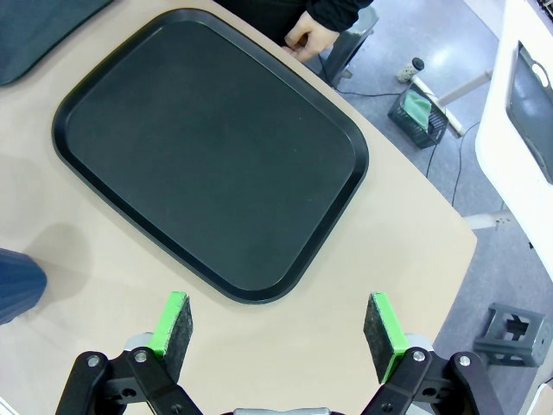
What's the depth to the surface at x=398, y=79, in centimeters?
Depth: 154.6 centimeters.
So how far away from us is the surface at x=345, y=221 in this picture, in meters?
It's roughly 0.383 meters from the lens.
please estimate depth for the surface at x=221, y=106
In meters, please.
0.353 meters, roughly.
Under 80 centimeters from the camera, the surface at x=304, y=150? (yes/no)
yes
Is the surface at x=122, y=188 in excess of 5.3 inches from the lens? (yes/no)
yes
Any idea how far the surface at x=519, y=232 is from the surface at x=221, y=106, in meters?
I'd say 2.261 meters.
